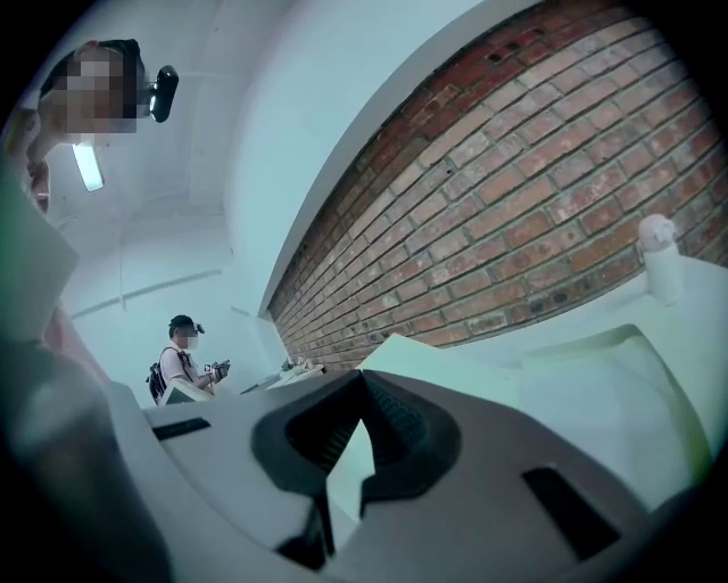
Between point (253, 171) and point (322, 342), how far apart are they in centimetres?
122.0

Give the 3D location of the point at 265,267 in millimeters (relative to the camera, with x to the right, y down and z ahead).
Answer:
(-646, -127, 1029)

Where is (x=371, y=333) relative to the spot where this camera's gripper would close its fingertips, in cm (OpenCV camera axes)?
(3.6, 14.4, 60.6)

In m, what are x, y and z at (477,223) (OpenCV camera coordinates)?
(0.275, -0.154, 0.364)

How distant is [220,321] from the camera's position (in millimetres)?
1491

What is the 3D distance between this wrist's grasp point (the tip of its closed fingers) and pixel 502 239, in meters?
0.43

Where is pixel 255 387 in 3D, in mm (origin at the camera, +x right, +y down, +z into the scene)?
(-878, 814, 1129)

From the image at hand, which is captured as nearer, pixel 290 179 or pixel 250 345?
pixel 290 179

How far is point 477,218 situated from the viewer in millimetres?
360

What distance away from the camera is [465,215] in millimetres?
377

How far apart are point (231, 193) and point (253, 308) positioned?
127.0cm

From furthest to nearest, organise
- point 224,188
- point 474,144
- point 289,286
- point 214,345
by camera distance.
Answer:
1. point 224,188
2. point 214,345
3. point 289,286
4. point 474,144

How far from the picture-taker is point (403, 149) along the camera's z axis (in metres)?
0.43

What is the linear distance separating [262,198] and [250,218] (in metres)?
0.31

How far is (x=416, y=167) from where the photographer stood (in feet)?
1.38

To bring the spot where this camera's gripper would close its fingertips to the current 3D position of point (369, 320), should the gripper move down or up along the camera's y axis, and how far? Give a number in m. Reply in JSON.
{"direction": "down", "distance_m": 0.088}

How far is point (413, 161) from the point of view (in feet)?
1.38

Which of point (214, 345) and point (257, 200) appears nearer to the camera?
point (257, 200)

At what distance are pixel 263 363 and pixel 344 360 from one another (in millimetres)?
1174

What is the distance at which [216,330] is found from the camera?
144.0cm

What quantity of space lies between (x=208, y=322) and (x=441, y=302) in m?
2.12

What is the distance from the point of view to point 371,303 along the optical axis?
2.203 feet

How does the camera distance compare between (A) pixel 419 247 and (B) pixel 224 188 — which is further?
(B) pixel 224 188

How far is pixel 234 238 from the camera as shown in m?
1.58

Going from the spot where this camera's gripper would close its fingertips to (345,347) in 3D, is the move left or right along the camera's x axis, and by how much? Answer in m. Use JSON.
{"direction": "left", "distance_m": 0.096}

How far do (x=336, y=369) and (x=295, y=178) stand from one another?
1047 millimetres

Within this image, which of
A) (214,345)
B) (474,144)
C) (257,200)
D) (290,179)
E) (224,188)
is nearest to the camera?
(474,144)
